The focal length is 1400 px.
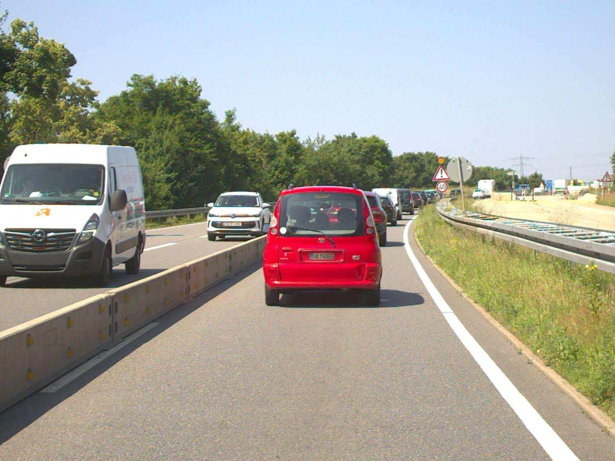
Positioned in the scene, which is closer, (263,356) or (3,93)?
(263,356)

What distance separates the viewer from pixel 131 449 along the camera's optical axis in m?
8.51

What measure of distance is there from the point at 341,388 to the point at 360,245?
761cm

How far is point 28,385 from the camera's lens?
10121 millimetres

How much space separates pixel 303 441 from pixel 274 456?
546 mm

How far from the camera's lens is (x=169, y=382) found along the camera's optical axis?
37.7 feet

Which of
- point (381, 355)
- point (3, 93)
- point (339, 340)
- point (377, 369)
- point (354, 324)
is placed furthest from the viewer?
point (3, 93)

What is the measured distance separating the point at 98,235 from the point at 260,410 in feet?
48.1

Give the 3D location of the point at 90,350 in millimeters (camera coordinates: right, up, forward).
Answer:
(-1918, -1048, 12413)

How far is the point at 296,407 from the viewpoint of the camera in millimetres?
10194

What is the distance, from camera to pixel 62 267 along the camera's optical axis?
24097 mm

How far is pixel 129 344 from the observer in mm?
14271

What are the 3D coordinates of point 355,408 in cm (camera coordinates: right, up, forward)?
(35, -129, 1023)

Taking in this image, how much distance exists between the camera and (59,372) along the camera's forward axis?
11.2 metres

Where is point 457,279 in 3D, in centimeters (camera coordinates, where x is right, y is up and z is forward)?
(269, -87, 2508)

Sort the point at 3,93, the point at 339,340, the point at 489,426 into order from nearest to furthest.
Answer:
the point at 489,426, the point at 339,340, the point at 3,93

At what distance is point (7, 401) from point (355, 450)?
2596 mm

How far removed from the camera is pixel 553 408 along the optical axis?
1009 centimetres

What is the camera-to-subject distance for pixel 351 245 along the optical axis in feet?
61.3

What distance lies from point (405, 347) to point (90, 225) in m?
11.1

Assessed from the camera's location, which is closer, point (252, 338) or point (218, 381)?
point (218, 381)

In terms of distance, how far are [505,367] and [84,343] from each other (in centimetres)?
372
